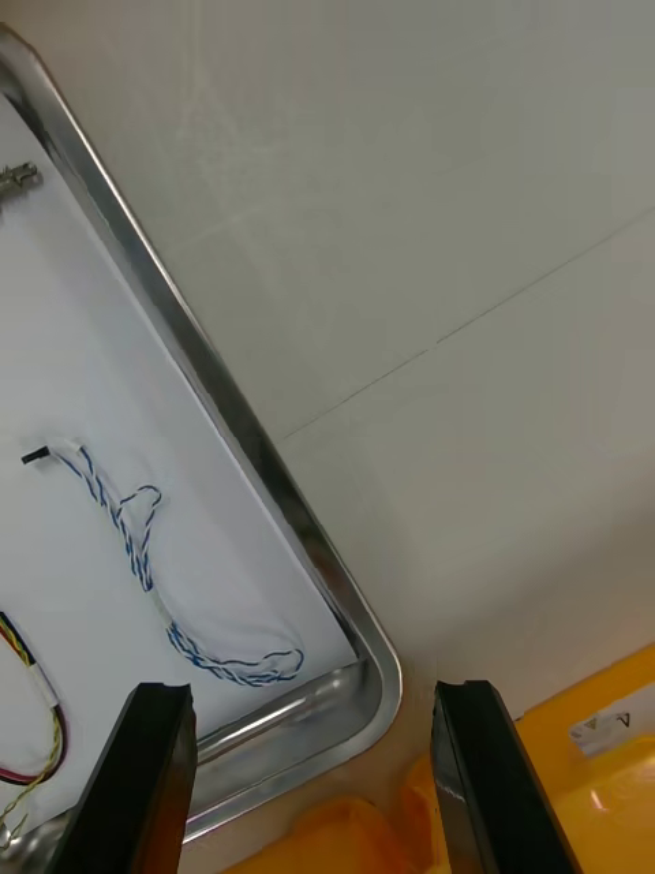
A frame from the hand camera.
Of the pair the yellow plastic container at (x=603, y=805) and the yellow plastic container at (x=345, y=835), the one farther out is the yellow plastic container at (x=345, y=835).
